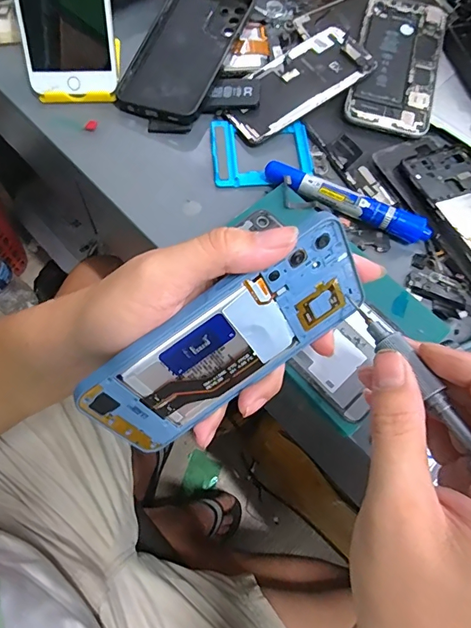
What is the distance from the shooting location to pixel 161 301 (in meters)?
0.197

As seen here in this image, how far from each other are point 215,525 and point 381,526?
2.270ft

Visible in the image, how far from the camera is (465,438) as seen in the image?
0.644ft

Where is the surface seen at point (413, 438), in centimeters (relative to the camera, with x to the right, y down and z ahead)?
(7.7, 5.4, 19.0)

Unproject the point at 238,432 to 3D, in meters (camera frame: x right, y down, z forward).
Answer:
(0.005, 0.239, 0.872)

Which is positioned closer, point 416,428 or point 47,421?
point 416,428

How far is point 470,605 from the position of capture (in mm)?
162

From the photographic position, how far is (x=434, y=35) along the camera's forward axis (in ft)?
1.333

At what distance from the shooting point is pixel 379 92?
384 millimetres

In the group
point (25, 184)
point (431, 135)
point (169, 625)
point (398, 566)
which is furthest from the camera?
point (25, 184)

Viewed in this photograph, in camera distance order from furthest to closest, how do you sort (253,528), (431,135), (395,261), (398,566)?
(253,528), (431,135), (395,261), (398,566)

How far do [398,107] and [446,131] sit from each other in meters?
0.047

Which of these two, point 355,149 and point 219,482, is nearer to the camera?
point 355,149

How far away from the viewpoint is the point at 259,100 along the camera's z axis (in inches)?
14.78

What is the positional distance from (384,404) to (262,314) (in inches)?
2.84

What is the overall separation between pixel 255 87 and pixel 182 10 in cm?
11.7

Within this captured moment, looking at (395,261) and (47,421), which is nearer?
(395,261)

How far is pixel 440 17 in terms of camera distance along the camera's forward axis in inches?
16.05

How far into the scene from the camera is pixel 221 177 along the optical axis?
1.158 ft

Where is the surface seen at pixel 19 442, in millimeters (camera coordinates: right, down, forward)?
(-242, 144, 466)

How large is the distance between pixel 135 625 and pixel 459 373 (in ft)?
1.385

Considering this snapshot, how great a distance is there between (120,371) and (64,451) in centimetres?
32.6

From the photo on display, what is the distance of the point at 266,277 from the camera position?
21.2 cm
